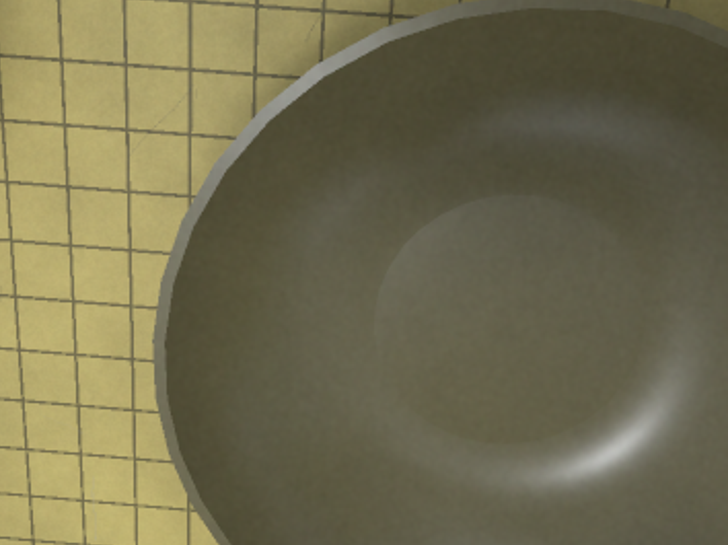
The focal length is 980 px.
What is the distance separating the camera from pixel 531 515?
28.8 cm

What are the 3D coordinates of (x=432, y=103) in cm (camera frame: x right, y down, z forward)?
(1.7, -4.1, 24.3)

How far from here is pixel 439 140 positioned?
253 mm

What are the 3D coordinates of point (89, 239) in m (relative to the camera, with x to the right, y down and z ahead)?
(-0.077, -0.009, 0.275)

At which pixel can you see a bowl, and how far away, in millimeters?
[537, 338], 276 millimeters

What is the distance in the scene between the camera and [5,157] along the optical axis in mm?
268

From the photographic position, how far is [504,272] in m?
0.27

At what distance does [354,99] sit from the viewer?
232 millimetres

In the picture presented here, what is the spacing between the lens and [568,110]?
246 mm

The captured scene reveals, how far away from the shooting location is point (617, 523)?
28.2 centimetres

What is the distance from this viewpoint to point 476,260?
10.57 inches

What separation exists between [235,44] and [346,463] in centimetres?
12.1
